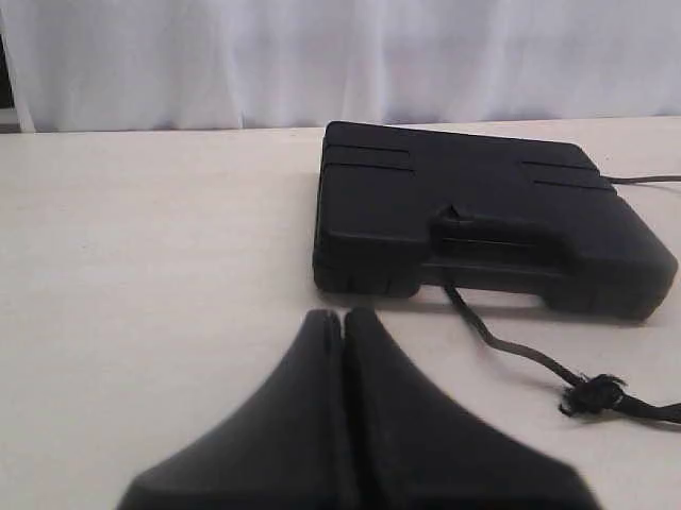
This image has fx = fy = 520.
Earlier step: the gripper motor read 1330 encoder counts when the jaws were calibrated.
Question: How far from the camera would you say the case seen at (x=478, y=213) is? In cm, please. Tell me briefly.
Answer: In camera coordinates, the case seen at (x=478, y=213) has a depth of 39.8 cm.

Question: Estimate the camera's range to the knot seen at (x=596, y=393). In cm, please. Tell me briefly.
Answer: From where the picture was taken, the knot seen at (x=596, y=393) is about 32.9 cm away.

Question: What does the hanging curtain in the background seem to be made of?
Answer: Thin fabric

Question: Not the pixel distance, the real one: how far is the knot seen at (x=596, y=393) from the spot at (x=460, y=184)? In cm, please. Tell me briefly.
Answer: The Euclidean distance from the knot seen at (x=596, y=393) to the spot at (x=460, y=184) measures 18.3 cm.

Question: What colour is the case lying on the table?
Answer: Black

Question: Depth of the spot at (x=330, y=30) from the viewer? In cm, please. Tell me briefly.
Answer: The camera is separated from the spot at (x=330, y=30) by 61.4 cm.

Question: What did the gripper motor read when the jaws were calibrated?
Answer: The gripper motor read 1330 encoder counts.

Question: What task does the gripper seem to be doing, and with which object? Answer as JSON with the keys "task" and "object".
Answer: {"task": "approaching or handling an object on the table", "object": "case"}

